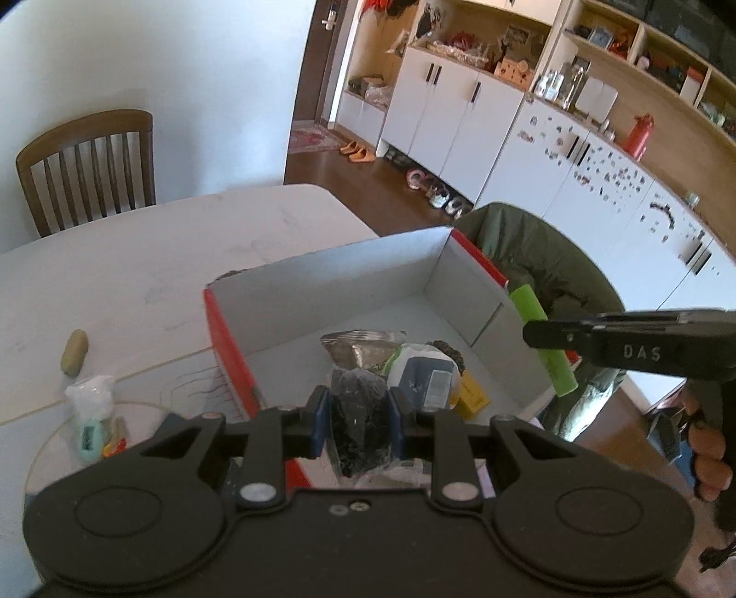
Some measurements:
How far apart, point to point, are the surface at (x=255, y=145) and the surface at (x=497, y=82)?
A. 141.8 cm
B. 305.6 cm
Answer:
A. 141.8 cm
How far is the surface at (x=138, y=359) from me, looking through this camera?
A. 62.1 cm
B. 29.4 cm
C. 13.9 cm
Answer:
B. 29.4 cm
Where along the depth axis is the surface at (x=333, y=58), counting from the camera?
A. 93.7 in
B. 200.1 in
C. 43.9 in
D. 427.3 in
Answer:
A. 93.7 in
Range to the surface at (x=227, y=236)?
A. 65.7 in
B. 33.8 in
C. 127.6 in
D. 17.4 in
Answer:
D. 17.4 in
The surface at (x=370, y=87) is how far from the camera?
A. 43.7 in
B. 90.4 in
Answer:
B. 90.4 in
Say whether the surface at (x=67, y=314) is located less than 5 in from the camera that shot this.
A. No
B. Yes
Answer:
A. No
